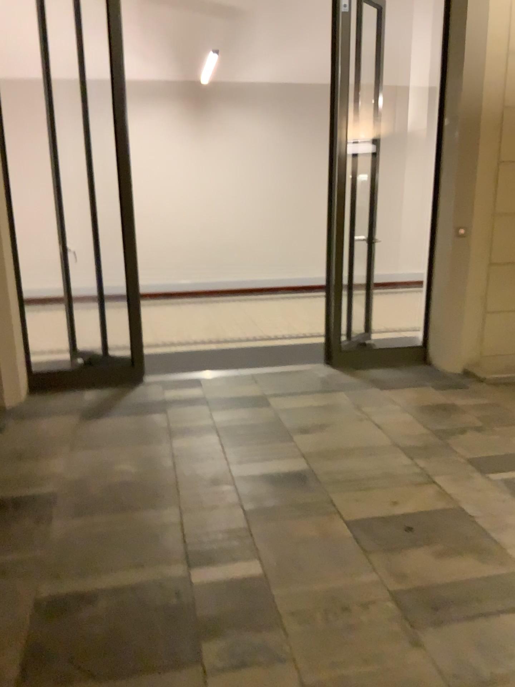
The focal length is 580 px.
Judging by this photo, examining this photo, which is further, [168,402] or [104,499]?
[168,402]

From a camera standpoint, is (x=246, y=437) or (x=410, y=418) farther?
(x=410, y=418)

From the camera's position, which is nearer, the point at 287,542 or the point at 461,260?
the point at 287,542

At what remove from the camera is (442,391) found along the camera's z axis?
4430mm

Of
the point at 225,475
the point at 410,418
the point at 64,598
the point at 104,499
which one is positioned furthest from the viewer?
the point at 410,418

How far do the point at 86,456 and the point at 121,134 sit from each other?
2.42 meters

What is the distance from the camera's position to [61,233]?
3.88 metres

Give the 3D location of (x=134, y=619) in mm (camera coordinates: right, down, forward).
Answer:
(-447, 1038, 2105)

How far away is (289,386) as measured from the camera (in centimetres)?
458

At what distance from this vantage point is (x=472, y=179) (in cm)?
449

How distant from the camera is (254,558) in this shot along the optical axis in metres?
2.46

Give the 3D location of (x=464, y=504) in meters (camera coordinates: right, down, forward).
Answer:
(1.03, 0.84, 2.87)

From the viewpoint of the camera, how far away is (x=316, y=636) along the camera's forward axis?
202 cm

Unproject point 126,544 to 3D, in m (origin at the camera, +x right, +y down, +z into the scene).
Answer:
(-0.58, 0.93, 2.55)

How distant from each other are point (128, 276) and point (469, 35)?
318 cm

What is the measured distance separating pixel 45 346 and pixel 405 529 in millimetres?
3518

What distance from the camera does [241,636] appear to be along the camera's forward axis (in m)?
2.02

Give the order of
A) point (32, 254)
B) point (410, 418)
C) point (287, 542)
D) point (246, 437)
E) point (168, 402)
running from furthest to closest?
1. point (32, 254)
2. point (168, 402)
3. point (410, 418)
4. point (246, 437)
5. point (287, 542)

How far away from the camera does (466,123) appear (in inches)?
175

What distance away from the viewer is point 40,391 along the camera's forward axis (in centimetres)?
448

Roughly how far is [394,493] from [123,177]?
2.99m

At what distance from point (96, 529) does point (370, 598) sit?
128cm

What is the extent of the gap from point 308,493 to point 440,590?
876 mm
